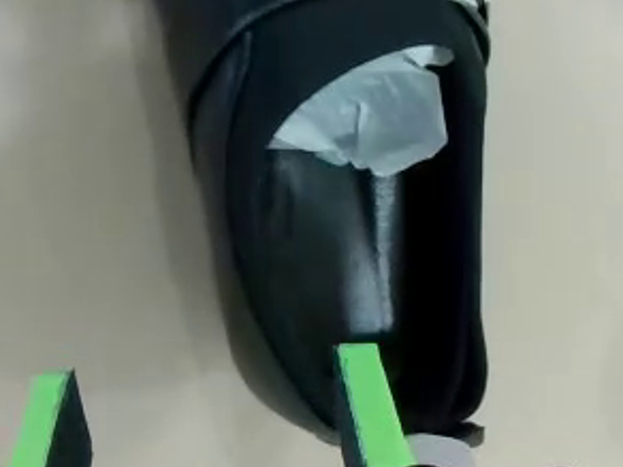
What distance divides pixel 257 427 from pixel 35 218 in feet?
0.371

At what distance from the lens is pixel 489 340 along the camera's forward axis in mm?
312

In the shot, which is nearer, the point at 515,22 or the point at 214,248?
the point at 214,248

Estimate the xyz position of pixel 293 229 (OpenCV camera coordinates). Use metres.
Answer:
(-0.004, -0.001, 0.183)

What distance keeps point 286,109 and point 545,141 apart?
167mm

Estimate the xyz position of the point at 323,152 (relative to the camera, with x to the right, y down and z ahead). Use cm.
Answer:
(0.3, -1.9, 18.6)

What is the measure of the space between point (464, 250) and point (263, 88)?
7.6cm

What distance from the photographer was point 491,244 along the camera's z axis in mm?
299

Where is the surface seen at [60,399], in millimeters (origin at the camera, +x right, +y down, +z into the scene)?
(-43, 30, 128)

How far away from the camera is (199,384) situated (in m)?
0.269

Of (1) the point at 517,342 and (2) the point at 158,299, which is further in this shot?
(1) the point at 517,342

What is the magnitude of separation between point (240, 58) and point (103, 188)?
0.313 ft

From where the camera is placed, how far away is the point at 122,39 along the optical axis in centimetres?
22.9

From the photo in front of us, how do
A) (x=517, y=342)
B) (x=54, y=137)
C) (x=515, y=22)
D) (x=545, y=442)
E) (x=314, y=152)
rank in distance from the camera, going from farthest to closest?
(x=545, y=442) → (x=517, y=342) → (x=515, y=22) → (x=54, y=137) → (x=314, y=152)

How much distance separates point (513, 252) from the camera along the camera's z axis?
0.304 metres

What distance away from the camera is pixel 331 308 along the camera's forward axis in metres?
0.192

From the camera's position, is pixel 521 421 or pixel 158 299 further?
pixel 521 421

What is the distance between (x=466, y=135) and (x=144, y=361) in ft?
0.443

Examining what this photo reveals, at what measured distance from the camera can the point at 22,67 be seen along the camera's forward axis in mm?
220

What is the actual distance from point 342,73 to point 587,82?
0.578 feet

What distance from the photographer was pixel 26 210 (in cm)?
23.2

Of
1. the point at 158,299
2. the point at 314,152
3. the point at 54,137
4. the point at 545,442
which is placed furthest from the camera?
the point at 545,442

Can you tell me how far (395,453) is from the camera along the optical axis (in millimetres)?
114
